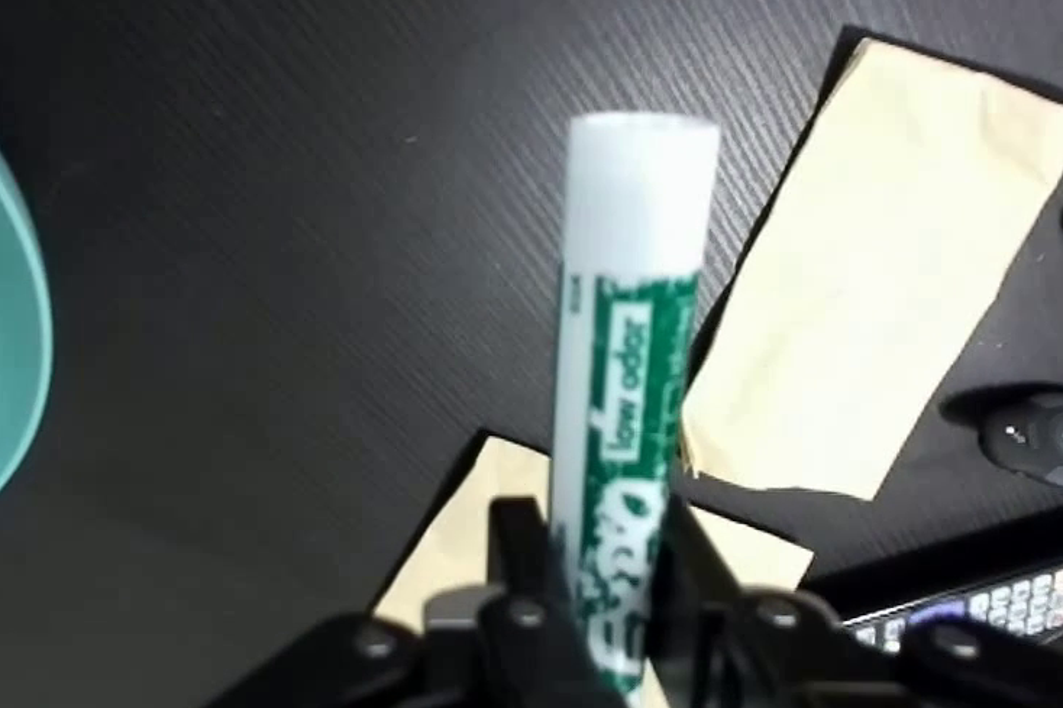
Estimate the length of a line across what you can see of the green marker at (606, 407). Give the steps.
Actual size ~ 1.7 cm
Edge pixels: (553, 400), (678, 418)
Size in the image = sqrt((678 - 553)**2 + (418 - 400)**2) = 126 px
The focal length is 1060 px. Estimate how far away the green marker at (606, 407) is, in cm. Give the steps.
Depth = focal length * actual size / size in the image = 1060 * 1.7 / 126 = 14.3 cm
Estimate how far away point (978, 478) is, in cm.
45.0
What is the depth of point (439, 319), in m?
0.364
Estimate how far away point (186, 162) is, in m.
0.318
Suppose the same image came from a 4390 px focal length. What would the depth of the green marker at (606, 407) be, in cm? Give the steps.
Depth = focal length * actual size / size in the image = 4390 * 1.7 / 126 = 59.2 cm
